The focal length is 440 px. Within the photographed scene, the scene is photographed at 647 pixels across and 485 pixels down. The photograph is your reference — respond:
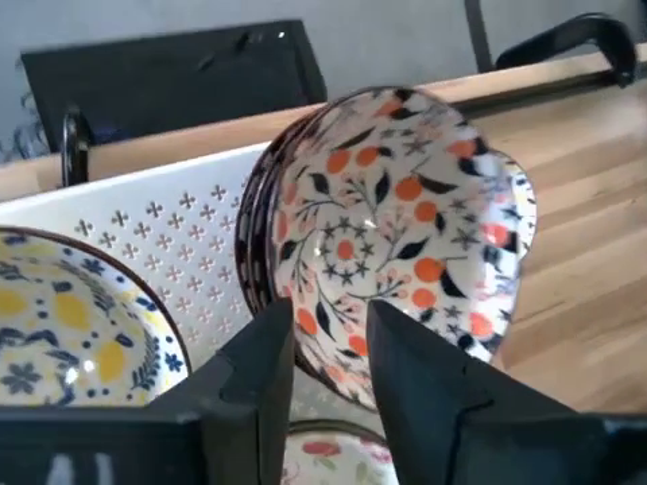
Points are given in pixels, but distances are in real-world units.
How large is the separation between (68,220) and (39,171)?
6.17 inches

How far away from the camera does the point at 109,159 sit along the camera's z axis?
31.7cm

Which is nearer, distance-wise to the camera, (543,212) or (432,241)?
(432,241)

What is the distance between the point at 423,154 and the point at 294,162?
64 millimetres

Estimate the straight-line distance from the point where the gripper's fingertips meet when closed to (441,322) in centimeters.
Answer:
10.4

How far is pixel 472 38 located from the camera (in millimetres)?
1379

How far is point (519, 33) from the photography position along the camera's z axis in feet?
4.757

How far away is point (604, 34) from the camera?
19.89 inches

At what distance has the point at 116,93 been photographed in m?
0.629

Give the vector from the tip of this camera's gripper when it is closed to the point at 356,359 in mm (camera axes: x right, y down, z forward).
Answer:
(10, 28, 72)

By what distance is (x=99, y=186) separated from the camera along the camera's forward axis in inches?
7.64

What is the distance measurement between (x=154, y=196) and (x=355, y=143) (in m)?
0.097

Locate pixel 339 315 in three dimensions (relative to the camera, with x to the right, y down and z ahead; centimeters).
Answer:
(0.7, 3.3, 19.8)

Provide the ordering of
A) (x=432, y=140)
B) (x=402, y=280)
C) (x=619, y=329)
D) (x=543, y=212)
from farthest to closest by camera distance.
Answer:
(x=619, y=329) → (x=543, y=212) → (x=402, y=280) → (x=432, y=140)

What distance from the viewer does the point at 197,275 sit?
211mm

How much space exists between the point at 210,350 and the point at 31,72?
1.945 feet

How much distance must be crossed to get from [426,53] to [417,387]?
55.29 inches

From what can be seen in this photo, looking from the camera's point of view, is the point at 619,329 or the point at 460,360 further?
the point at 619,329

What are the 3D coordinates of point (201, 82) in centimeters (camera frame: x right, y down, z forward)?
(-19.3, -25.2, 67.8)

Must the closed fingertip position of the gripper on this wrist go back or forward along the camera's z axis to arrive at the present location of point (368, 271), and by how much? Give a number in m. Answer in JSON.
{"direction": "forward", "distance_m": 0.107}

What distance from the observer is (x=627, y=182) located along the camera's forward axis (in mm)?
569

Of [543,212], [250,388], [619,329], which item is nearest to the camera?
[250,388]

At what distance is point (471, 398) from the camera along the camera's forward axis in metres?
0.063

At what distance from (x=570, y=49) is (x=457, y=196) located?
0.442m

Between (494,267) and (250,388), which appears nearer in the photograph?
(250,388)

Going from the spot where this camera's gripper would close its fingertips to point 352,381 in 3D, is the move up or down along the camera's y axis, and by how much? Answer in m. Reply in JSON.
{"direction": "down", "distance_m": 0.032}

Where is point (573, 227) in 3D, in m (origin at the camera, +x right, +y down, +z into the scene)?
(0.296, -0.018, 0.533)
